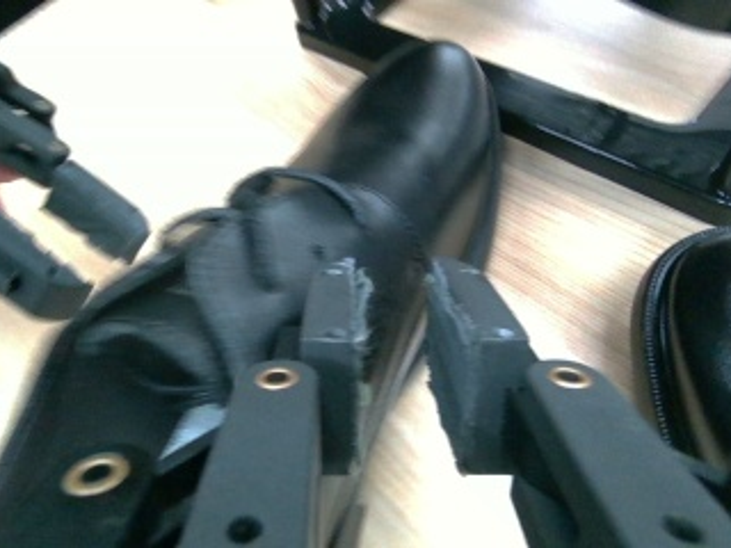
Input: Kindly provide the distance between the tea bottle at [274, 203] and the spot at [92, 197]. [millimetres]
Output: not found
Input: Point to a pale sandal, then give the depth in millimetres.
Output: no pale sandal in view
